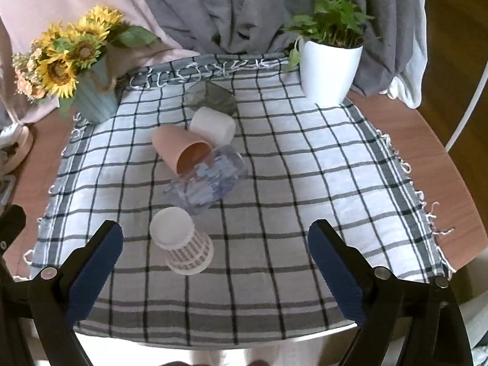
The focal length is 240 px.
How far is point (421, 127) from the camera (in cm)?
42.9
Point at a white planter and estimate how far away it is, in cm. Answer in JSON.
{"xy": [328, 69], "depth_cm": 42.3}
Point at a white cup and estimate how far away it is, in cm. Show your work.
Pixel: (210, 124)
Endpoints: (193, 116), (233, 136)
Span in the image = sqrt((233 - 193)**2 + (136 - 116)**2) = 45 px
Actual span ~ 8.1 cm
Distance from the camera = focal length * actual span / span in the image = 240 * 8.1 / 45 = 43.2 cm
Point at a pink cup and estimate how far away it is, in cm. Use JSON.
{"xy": [179, 147], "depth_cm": 37.5}
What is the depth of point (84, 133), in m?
0.554
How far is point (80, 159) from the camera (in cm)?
49.1
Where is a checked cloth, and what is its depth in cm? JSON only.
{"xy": [315, 163], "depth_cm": 40.7}
